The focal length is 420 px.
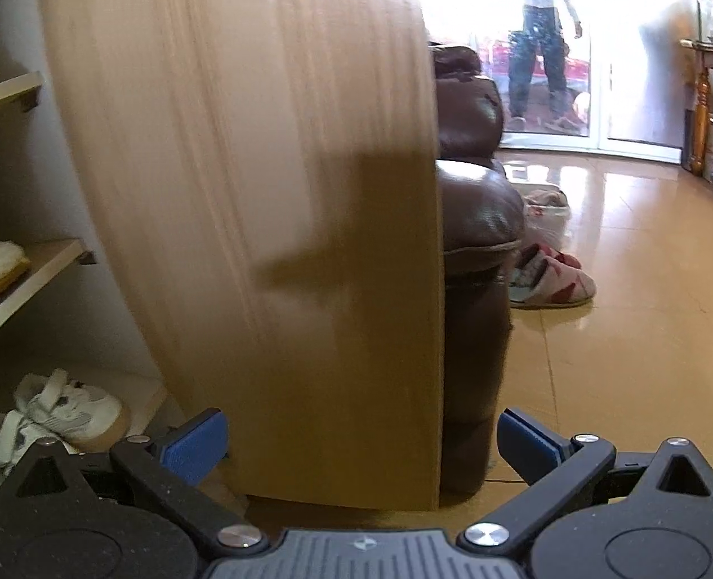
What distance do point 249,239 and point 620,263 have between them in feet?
3.785

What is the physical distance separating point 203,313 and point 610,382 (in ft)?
2.467

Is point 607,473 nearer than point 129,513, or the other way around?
point 129,513

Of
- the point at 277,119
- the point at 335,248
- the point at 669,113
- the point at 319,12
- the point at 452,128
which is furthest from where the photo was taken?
the point at 669,113

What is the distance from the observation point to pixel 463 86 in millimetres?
1008

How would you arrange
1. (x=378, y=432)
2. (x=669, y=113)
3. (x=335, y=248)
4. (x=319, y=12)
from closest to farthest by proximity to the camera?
(x=319, y=12) → (x=335, y=248) → (x=378, y=432) → (x=669, y=113)

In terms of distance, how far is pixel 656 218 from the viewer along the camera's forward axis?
51.62 inches

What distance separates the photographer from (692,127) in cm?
162.4

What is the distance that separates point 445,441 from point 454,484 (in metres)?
0.111

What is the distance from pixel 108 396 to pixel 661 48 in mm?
2632

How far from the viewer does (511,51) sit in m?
1.889

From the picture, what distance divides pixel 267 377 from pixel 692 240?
4.927 ft

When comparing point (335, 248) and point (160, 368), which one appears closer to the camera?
point (335, 248)

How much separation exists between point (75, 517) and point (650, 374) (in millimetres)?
939

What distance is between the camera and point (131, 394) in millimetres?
405

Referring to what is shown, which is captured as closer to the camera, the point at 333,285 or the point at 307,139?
the point at 307,139

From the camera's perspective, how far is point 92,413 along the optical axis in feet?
1.118

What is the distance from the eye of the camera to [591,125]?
6.374 feet

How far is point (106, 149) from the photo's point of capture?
10.87 inches

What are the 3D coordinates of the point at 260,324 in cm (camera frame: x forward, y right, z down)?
(34.6, -8.0, 2.9)

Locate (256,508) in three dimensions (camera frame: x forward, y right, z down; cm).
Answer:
(58.9, -15.8, 34.1)

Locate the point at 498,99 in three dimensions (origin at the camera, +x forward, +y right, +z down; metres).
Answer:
(0.973, 0.362, -0.491)

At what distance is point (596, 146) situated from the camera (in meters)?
1.989
